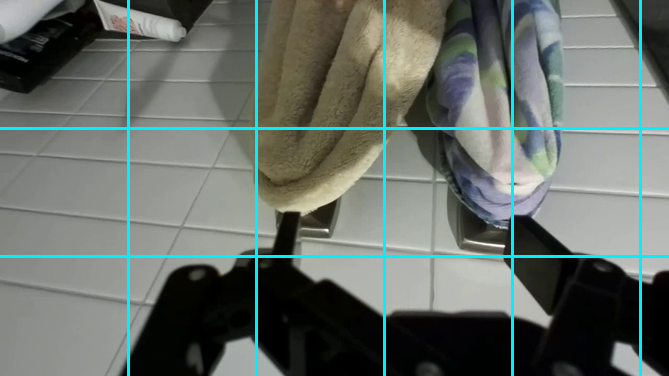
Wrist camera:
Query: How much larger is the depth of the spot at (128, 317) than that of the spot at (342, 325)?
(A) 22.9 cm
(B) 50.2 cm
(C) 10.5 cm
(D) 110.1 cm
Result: A
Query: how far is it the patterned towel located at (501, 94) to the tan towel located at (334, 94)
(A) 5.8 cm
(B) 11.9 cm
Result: B
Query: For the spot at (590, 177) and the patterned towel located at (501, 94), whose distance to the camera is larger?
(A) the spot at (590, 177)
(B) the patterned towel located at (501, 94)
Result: A
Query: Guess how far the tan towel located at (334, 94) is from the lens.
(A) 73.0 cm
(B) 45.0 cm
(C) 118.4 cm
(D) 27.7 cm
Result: D
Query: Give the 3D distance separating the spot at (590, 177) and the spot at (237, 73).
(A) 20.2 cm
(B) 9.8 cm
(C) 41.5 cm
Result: C
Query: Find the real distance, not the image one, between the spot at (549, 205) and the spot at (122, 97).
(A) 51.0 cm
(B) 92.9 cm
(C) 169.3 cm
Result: A
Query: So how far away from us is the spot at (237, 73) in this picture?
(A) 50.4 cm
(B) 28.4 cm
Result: A
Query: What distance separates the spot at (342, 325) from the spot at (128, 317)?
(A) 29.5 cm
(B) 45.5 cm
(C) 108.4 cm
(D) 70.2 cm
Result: A
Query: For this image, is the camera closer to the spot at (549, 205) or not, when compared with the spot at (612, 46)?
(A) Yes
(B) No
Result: A
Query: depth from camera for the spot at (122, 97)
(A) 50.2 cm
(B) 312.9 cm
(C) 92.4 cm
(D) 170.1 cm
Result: A
